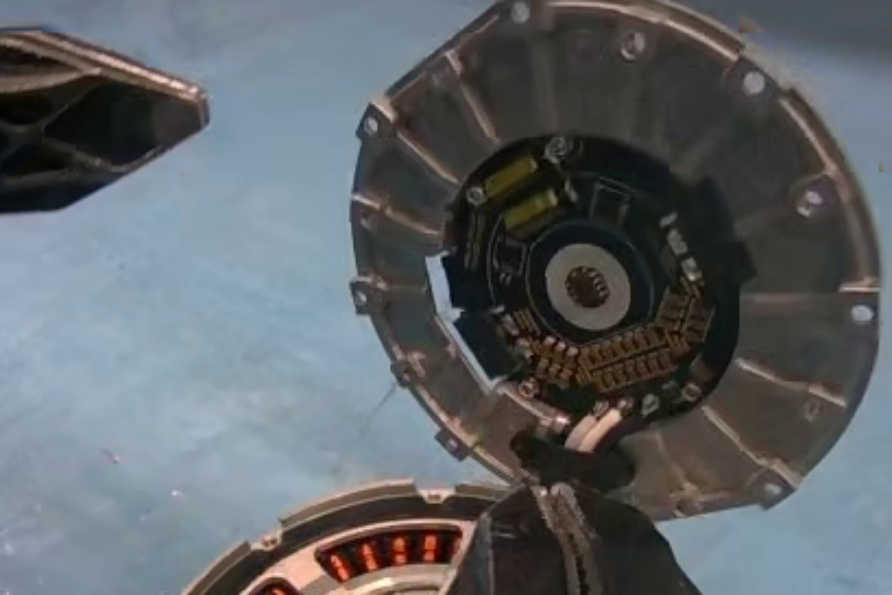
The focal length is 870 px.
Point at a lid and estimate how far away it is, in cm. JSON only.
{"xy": [637, 221], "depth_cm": 12.8}
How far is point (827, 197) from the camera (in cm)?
10.8
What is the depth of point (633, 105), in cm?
11.7
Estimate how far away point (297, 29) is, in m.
0.55
